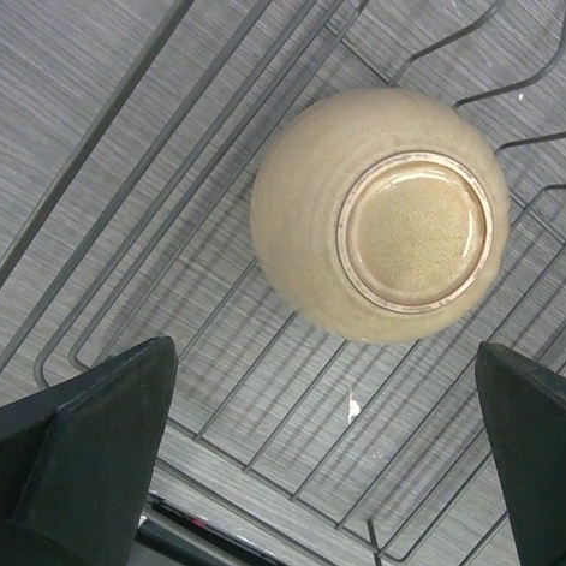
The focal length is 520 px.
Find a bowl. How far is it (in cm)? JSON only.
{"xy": [380, 195], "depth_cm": 17.9}
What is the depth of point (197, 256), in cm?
26.1
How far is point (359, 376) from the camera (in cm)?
28.6
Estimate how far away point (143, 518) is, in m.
0.282
